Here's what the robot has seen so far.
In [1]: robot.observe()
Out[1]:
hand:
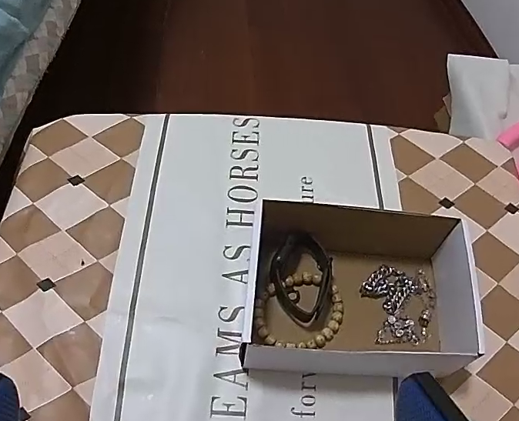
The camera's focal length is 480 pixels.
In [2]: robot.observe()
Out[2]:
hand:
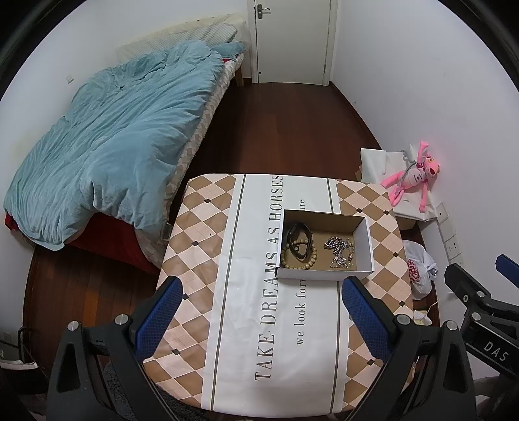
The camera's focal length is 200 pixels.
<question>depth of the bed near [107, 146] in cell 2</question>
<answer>approximately 38.2 centimeters</answer>
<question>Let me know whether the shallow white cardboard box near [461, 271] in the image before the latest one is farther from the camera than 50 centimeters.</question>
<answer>no</answer>
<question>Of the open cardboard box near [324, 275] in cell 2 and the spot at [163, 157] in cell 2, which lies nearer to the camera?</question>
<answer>the open cardboard box near [324, 275] in cell 2</answer>
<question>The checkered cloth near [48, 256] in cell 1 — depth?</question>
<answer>approximately 40.6 centimeters</answer>
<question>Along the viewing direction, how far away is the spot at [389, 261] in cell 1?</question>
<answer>approximately 42.6 centimeters</answer>
